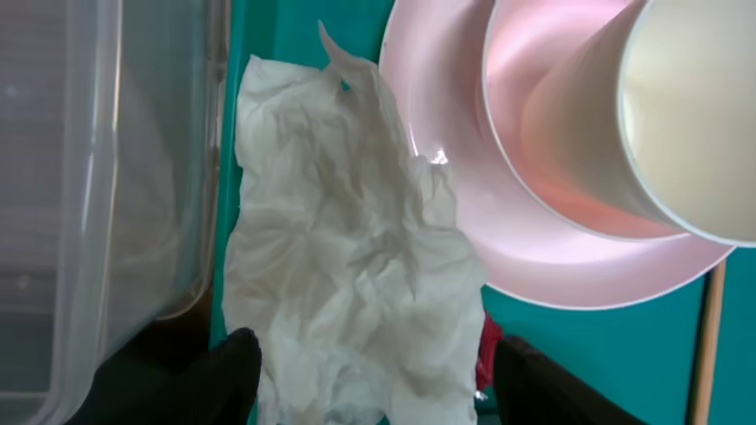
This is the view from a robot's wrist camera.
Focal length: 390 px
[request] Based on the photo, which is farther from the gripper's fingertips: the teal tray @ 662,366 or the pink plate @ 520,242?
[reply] teal tray
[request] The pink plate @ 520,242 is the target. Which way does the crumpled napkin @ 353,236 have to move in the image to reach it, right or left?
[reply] right
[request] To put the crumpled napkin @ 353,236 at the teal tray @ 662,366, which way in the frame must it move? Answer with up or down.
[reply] down
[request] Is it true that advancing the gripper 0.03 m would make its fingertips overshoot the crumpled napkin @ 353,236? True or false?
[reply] False.
